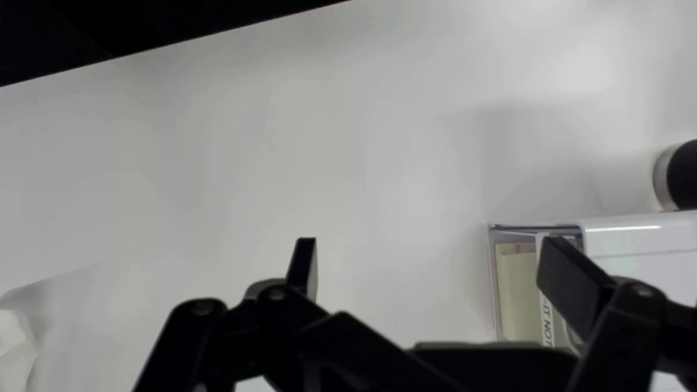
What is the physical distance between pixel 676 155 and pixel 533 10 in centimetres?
18.0

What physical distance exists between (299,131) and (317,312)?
0.271 metres

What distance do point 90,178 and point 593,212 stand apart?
43.8cm

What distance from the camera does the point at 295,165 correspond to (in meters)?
0.360

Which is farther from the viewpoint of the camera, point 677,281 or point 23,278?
point 23,278

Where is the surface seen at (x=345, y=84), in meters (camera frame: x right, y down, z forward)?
(-0.003, -0.098, 0.368)

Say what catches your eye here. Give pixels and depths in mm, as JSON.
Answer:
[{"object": "table", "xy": [325, 160], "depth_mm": 361}, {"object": "label", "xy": [547, 319], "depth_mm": 261}]

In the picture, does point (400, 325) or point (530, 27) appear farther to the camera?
point (530, 27)

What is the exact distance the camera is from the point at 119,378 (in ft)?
1.112

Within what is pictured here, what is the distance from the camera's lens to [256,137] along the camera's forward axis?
35.9cm

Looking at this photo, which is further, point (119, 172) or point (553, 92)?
point (553, 92)

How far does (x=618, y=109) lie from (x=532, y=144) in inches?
3.53

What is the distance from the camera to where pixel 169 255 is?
348mm

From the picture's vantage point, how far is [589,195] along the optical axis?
1.237ft

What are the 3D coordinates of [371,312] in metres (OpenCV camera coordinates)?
(0.019, 0.100, 0.356)

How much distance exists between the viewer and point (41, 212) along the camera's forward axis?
34.3 cm

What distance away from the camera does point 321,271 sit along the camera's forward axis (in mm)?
355

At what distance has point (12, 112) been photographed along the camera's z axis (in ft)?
1.137
